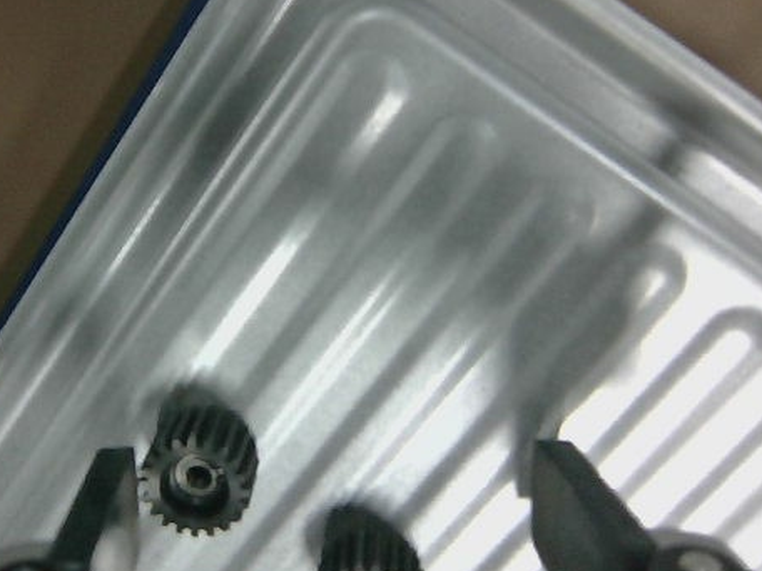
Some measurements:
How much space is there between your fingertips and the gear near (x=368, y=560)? Around 0.8 in.
